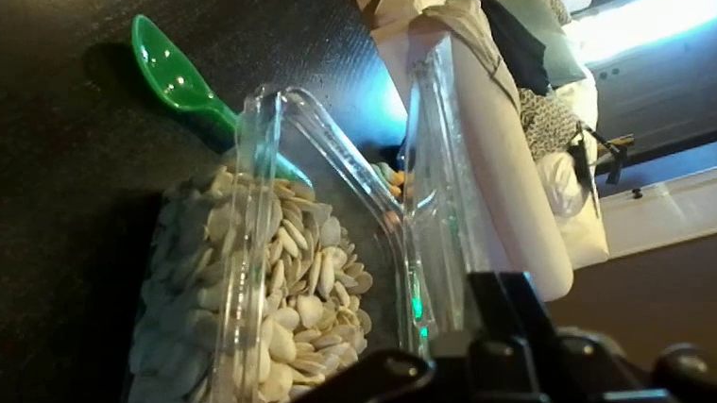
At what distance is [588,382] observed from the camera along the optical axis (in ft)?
0.38

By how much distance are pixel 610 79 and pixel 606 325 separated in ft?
7.28

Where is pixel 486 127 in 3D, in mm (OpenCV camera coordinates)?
(385, -219, 2080)

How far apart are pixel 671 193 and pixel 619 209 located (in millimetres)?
359

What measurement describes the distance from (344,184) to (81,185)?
11.7 centimetres

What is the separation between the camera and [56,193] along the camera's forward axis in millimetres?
243

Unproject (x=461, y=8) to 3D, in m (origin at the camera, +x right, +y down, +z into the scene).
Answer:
(0.293, -0.546, 1.994)

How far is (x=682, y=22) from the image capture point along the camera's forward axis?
523.9 centimetres

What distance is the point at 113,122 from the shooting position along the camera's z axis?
28.2cm

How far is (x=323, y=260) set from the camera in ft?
1.05

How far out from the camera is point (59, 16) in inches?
10.71

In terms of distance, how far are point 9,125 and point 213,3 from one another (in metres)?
0.17

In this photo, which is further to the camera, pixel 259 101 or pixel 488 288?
pixel 259 101

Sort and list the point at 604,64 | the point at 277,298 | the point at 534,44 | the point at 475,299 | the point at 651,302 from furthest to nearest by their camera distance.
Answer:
the point at 604,64 → the point at 651,302 → the point at 534,44 → the point at 277,298 → the point at 475,299

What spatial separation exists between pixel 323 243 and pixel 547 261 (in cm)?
211.9

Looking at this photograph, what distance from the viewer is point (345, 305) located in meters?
0.33

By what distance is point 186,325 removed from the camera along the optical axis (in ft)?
0.79

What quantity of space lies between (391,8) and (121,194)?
2.15 metres

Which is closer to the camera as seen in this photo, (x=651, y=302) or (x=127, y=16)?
(x=127, y=16)

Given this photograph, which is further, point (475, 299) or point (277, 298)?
point (277, 298)

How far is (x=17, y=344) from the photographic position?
212 millimetres

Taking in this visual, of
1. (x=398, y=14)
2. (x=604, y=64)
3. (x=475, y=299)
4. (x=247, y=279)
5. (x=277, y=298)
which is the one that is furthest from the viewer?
(x=604, y=64)

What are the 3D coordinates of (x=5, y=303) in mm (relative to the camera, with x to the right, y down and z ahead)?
(-107, 31, 212)
